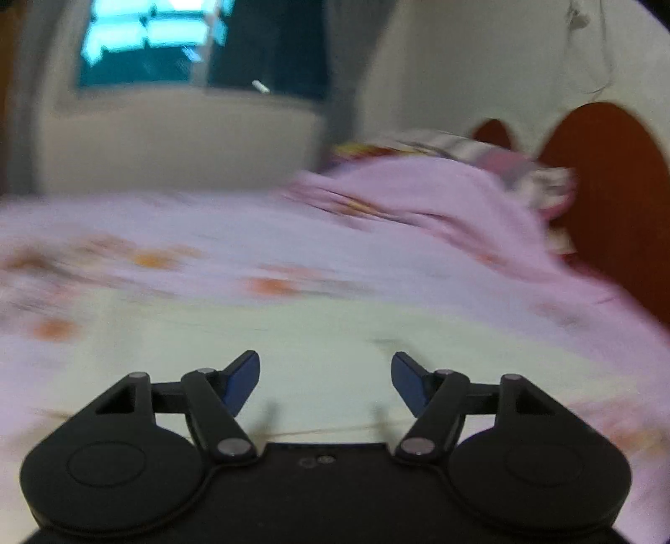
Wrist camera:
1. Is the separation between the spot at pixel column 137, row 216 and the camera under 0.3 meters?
nope
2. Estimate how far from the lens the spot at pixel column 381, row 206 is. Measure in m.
Around 0.69 meters.
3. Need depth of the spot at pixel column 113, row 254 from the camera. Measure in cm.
Roughly 41 centimeters from the viewpoint.
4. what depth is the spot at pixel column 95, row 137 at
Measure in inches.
Maybe 45 inches.
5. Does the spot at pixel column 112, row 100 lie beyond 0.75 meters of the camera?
yep
